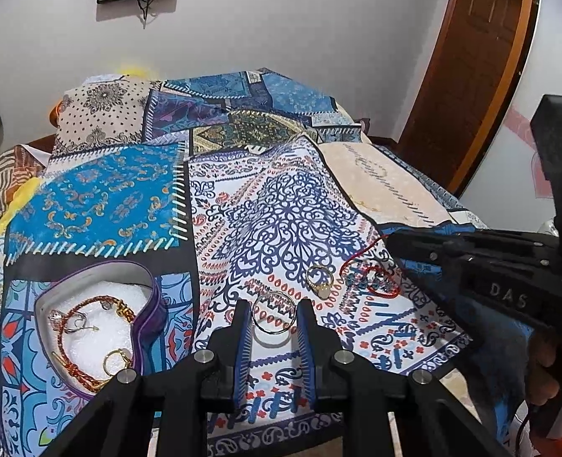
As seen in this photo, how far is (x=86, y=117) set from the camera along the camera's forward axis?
395 mm

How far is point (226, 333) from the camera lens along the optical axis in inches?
3.60

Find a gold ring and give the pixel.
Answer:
(319, 282)

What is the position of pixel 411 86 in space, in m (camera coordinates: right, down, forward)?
(1.111, -1.231, 1.752)

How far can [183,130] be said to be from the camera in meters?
0.423

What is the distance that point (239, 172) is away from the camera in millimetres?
299

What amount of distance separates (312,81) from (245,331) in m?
1.738

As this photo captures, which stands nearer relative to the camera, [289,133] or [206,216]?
[206,216]

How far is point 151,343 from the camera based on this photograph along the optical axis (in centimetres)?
14.6

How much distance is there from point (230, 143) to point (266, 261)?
294mm

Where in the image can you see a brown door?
(480, 57)

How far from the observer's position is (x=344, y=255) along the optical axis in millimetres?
185

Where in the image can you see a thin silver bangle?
(275, 318)

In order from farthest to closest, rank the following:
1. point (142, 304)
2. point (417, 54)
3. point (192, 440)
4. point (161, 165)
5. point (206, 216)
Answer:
1. point (417, 54)
2. point (161, 165)
3. point (206, 216)
4. point (142, 304)
5. point (192, 440)

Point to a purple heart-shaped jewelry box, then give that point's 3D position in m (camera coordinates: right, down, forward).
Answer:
[149,308], at (-0.082, 0.049, 0.141)

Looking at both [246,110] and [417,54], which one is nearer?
[246,110]

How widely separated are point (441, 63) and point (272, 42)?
1.335m

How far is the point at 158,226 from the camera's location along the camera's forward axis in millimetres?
226

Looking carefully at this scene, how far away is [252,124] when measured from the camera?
458mm

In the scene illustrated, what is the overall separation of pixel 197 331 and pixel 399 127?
7.907 ft

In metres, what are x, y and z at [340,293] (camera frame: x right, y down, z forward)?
(0.039, 0.042, 0.163)
